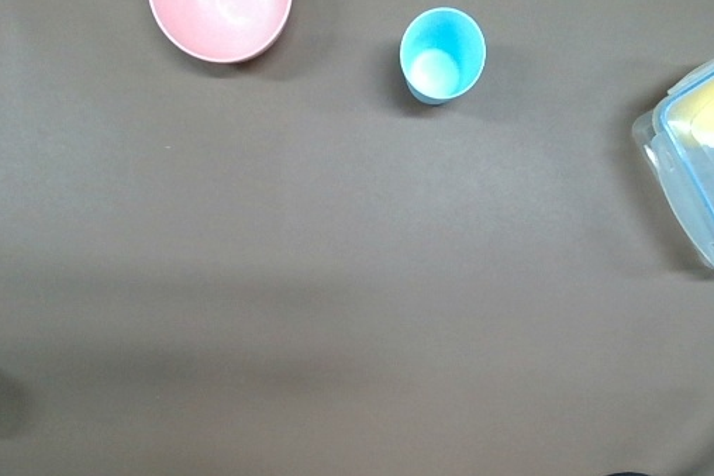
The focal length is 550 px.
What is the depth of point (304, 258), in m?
0.593
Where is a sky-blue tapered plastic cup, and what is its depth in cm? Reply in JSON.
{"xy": [441, 48], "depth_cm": 55.1}
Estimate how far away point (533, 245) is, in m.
0.590
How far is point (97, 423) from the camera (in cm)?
62.7
